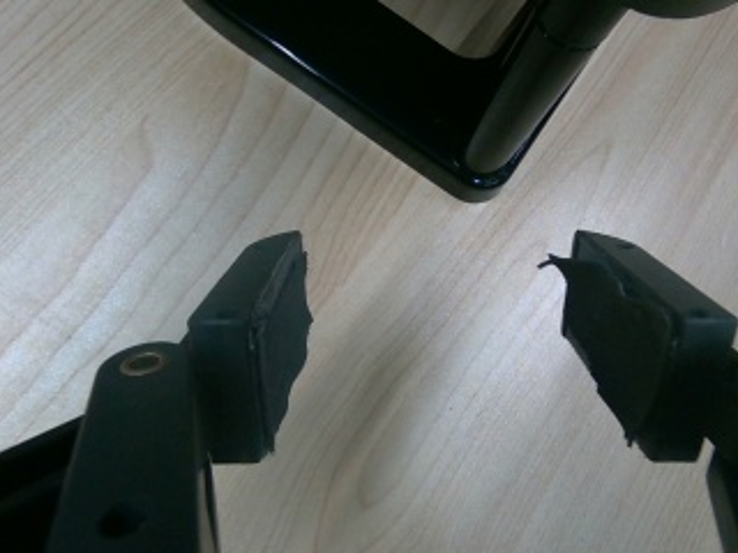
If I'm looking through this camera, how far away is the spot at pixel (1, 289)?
Measured from the camera, the spot at pixel (1, 289) is 15.6 centimetres away.
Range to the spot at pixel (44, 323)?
The distance from the camera to the spot at pixel (44, 323) is 15.5 centimetres.
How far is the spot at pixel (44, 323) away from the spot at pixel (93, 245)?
Measured in 3D, the distance from the spot at pixel (44, 323) to the spot at pixel (93, 245) is 2.7 centimetres.
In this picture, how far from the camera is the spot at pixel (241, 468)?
The spot at pixel (241, 468) sits 15.1 centimetres from the camera.
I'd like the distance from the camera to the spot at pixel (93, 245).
By my estimate, the spot at pixel (93, 245) is 16.1 centimetres from the camera.
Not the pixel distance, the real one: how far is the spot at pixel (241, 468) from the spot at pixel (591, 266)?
The actual distance between the spot at pixel (241, 468) and the spot at pixel (591, 266) is close to 11.6 centimetres.
